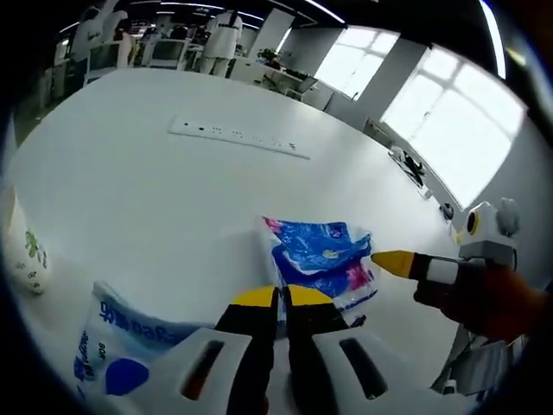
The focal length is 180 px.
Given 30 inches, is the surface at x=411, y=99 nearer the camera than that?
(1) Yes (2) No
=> 2
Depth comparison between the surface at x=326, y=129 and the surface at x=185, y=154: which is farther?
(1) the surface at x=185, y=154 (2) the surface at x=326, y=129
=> 2
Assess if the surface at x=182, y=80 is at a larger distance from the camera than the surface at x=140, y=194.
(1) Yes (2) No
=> 1
